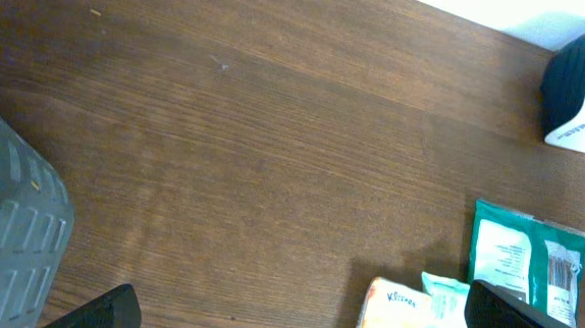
What left-right shift would put the TCP in line with the grey basket seen at column 25, row 214?
[A] left: 15.8 centimetres
[B] right: 15.8 centimetres
A
Please say if the barcode seen at column 561, row 268 is on the left or right of the tool.
[A] right
[B] left
A
how far do I still have to push forward to be even with the grey basket seen at column 25, row 214
[A] 4.1 centimetres
[B] 8.8 centimetres
B
Tell me how much farther the gripper must advance to line up with the barcode seen at column 561, row 268.
[A] 14.2 centimetres
[B] 20.0 centimetres
B
